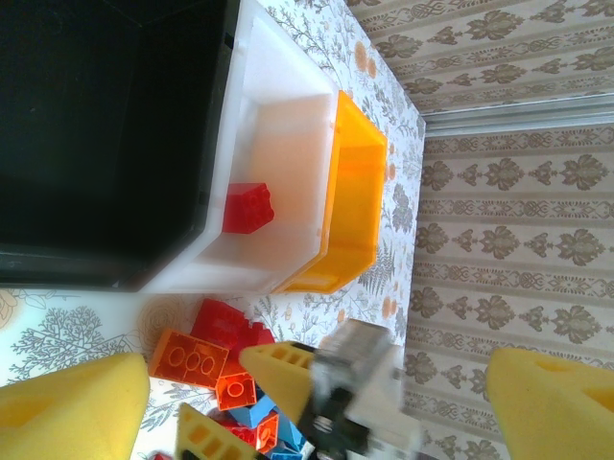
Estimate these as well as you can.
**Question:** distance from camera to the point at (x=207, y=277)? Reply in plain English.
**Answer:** Looks like 9.9 inches.

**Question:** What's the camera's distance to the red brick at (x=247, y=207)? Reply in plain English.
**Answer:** Roughly 11.1 inches from the viewpoint.

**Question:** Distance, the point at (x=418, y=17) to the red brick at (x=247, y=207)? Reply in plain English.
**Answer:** Close to 16.2 inches.

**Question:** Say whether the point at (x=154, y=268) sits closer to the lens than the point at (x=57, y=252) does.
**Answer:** no

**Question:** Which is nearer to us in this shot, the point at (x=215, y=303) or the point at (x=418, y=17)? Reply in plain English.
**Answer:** The point at (x=215, y=303) is nearer.

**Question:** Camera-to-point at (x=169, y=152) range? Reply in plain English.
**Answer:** That's 8.2 inches.

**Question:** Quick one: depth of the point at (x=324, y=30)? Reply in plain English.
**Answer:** Its depth is about 17.2 inches.

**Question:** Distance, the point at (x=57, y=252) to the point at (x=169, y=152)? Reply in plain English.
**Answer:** They're about 3.0 inches apart.

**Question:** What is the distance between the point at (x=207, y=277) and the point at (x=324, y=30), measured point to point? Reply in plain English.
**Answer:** Roughly 13.2 inches.

